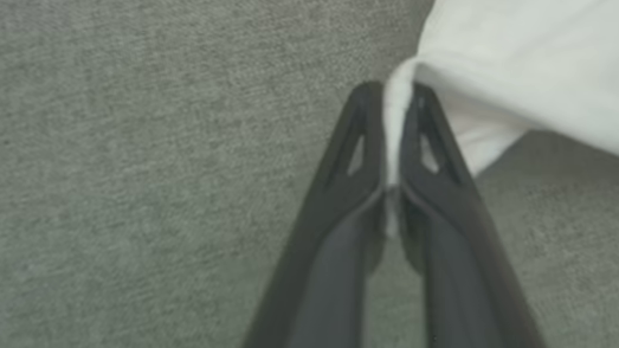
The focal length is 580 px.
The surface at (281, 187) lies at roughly 117 millimetres from the camera.
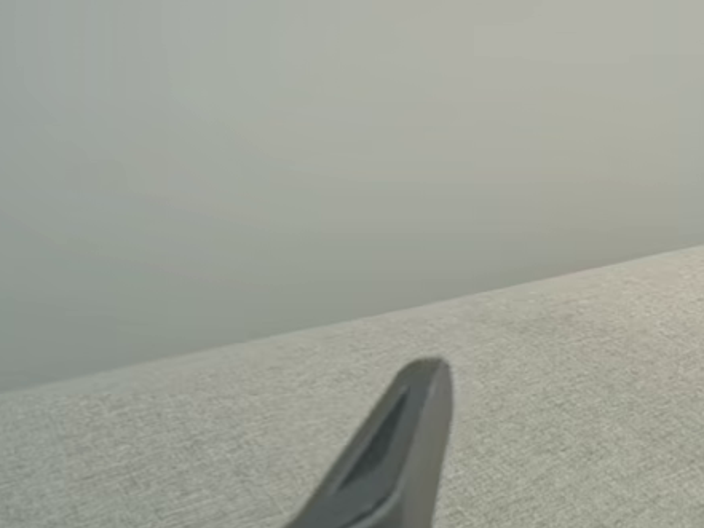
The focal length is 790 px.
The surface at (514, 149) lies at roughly 585 millimetres from the camera.
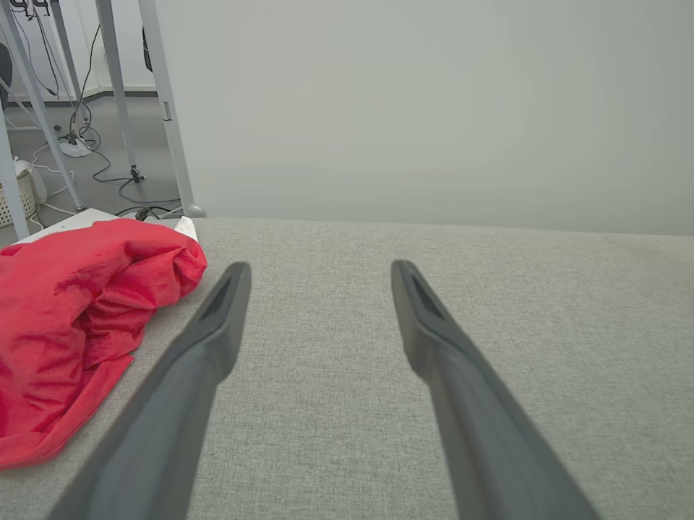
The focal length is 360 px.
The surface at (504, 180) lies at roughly 612 millimetres from the camera.
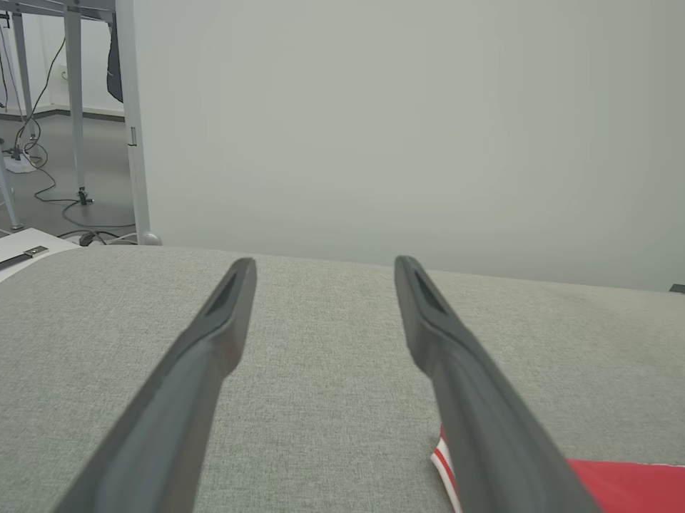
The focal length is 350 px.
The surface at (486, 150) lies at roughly 590 millimetres from the camera.
